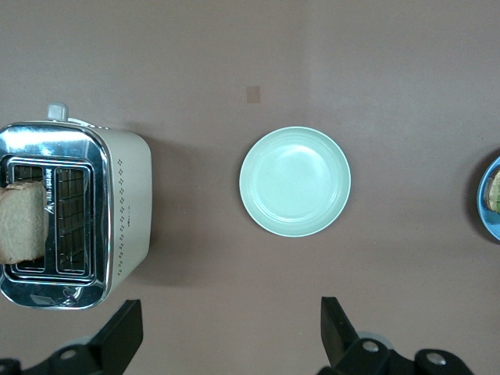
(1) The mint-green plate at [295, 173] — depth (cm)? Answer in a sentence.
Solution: In camera coordinates, the mint-green plate at [295, 173] has a depth of 55.3 cm.
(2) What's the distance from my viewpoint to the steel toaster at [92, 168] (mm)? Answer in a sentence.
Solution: Seen from the camera, the steel toaster at [92, 168] lies at a depth of 375 mm.
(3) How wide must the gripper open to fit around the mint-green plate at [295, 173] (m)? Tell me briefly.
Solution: Width-wise, the mint-green plate at [295, 173] comes in at 0.200 m.
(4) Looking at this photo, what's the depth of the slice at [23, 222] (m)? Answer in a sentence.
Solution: In camera coordinates, the slice at [23, 222] has a depth of 0.372 m.
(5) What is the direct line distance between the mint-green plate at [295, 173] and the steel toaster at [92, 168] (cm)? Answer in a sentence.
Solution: Measured point to point, the mint-green plate at [295, 173] and the steel toaster at [92, 168] are 33.0 cm apart.
